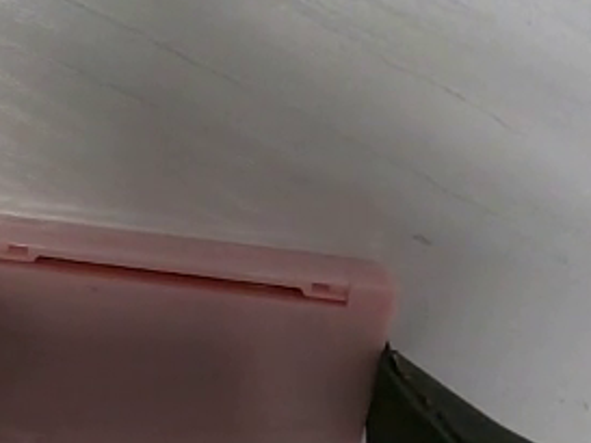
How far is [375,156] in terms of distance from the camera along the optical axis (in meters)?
0.142

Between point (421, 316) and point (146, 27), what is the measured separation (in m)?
0.068

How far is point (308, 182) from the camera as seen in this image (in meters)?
0.141

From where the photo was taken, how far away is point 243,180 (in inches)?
5.49

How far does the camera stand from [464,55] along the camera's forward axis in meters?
0.139

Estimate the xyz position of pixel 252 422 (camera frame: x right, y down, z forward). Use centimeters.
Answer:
(-0.8, 3.5, 14.5)

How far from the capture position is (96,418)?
140 millimetres

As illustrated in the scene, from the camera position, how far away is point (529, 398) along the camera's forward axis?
0.161 m

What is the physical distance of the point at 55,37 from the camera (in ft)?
0.419

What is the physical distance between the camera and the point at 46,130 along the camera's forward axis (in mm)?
132

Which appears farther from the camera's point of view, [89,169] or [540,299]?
[540,299]

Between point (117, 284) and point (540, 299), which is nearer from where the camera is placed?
point (117, 284)

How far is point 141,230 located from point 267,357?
3.0 centimetres

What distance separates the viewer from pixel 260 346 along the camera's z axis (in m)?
0.140

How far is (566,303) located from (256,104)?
6.6 cm

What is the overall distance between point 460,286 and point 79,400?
0.069m

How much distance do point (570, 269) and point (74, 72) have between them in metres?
0.091

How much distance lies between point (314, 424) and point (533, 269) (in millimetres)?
47

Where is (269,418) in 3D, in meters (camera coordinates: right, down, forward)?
(-0.005, 0.034, 0.145)

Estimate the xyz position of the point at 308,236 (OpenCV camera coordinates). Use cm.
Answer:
(0.2, 0.3, 14.4)
